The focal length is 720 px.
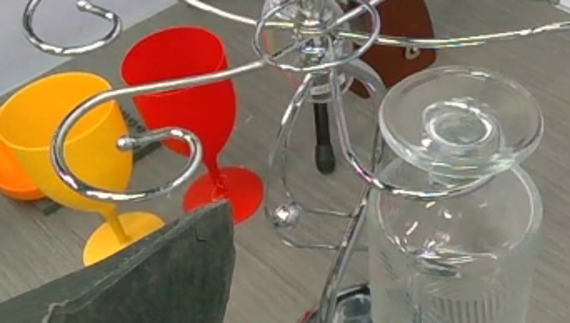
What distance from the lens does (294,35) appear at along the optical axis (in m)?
0.323

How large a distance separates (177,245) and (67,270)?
0.583 metres

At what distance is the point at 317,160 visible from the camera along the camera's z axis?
70.5 centimetres

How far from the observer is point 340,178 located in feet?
2.280

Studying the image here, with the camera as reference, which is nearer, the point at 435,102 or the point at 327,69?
the point at 435,102

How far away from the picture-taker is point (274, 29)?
33.3 centimetres

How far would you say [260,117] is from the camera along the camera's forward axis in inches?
30.53

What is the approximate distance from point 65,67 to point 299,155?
33.2 cm

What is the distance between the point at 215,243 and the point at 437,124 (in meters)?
0.124

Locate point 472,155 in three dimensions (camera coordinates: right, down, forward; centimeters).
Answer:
(6.3, -0.2, 23.4)

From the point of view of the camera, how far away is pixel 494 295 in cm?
26.5

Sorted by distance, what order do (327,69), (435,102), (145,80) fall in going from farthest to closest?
(145,80) → (327,69) → (435,102)

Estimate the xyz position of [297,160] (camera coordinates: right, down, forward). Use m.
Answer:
(0.015, -0.001, 0.722)

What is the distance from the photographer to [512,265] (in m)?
0.259

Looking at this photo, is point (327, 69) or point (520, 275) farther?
point (327, 69)

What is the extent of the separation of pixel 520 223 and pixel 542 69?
0.553 meters

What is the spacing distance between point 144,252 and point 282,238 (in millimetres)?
543

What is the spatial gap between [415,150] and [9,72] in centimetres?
79.5

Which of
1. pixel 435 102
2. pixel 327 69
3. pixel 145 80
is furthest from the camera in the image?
pixel 145 80

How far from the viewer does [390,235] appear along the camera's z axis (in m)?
0.262

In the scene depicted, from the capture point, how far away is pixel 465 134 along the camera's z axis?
240mm

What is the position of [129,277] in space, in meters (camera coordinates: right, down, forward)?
(-0.021, 0.016, 0.109)
